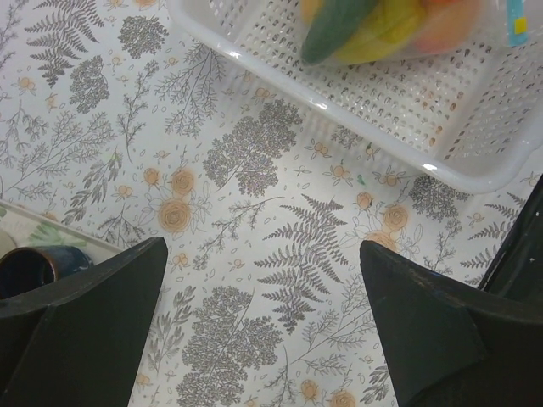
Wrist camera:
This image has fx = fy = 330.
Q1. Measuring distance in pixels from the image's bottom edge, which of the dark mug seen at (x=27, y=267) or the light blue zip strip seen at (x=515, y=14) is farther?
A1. the light blue zip strip

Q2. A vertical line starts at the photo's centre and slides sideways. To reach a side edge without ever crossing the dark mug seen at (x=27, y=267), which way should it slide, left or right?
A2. right

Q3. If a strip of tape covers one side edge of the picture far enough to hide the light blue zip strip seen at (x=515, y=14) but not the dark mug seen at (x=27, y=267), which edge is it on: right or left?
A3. right

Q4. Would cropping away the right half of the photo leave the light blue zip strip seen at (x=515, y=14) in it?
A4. no

